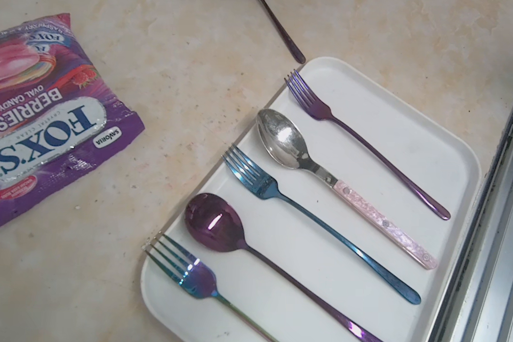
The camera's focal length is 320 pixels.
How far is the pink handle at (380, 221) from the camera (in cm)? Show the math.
Physical size: about 11.4 cm
Edges: (335, 184), (435, 267)
Size in pixels = sqrt((435 - 335)^2 + (267 - 184)^2) = 130 px
Depth = focal length * physical size / size in pixels = 320 * 11.4 / 130 = 28.1 cm
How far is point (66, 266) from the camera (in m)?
0.239
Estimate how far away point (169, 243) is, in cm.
25.1
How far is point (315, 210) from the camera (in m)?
0.295
